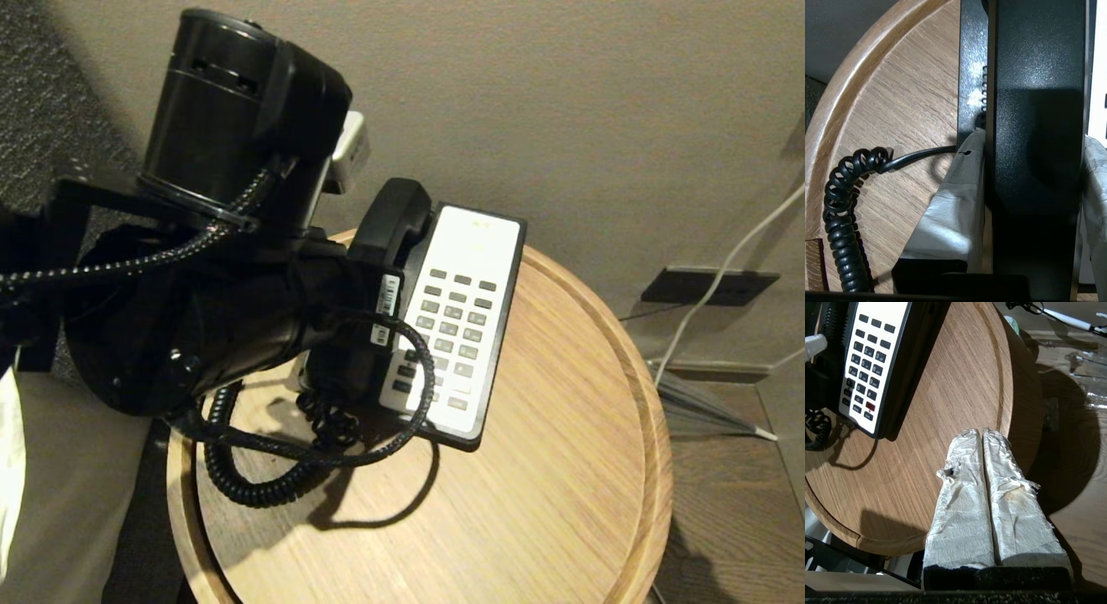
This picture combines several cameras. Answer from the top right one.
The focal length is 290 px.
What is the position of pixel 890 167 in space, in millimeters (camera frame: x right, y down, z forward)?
(-43, 11, 204)

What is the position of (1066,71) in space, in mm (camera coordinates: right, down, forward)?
(42, -31, 104)

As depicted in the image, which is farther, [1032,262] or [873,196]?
[873,196]

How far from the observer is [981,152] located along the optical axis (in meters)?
0.121

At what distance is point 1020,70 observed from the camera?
107 millimetres

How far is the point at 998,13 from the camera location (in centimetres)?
10.7

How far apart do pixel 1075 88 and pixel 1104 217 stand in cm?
5.0

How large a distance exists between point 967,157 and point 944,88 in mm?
97

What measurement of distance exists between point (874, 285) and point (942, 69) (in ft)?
0.527

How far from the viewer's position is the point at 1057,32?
0.104 meters

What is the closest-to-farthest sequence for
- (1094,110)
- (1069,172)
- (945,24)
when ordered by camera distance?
(1069,172) → (1094,110) → (945,24)

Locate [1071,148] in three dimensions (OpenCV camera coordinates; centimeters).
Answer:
(4.5, -0.1, 10.6)

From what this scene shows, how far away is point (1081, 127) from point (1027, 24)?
0.146 feet

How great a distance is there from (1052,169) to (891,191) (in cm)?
13.3

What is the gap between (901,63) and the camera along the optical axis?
20.6 centimetres

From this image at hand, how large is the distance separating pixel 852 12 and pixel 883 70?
0.252 m

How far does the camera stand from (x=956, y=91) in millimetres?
200

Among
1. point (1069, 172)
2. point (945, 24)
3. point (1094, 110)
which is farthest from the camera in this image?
point (945, 24)

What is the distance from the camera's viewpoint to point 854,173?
0.201 metres

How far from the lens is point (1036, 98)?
107 mm

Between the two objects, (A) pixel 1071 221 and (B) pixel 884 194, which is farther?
(B) pixel 884 194

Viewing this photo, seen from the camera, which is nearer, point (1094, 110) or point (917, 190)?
point (1094, 110)

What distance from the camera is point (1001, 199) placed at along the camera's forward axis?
11.2 cm
